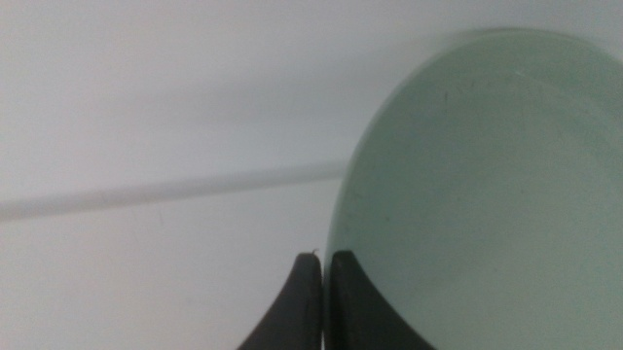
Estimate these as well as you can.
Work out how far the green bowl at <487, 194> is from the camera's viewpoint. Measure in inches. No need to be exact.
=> 7 inches
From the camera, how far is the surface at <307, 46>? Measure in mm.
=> 238 millimeters
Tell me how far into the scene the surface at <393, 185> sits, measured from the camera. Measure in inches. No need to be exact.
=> 6 inches
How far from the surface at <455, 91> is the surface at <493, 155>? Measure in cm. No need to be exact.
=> 3 centimeters
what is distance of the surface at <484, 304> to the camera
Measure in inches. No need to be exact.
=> 7 inches
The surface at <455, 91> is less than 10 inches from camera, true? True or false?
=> true
